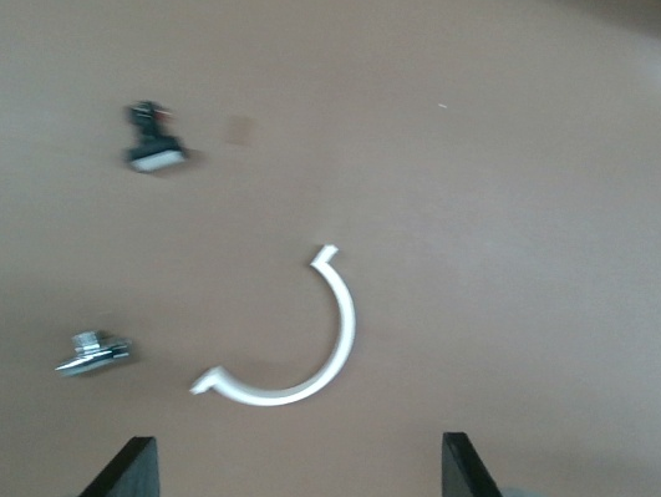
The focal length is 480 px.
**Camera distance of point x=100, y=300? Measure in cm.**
about 47.4 centimeters

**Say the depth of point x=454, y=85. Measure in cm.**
about 51.9 centimeters

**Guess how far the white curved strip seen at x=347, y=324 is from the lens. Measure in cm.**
about 49.2 centimeters

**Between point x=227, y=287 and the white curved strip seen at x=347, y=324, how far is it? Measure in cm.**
about 12.8 centimeters

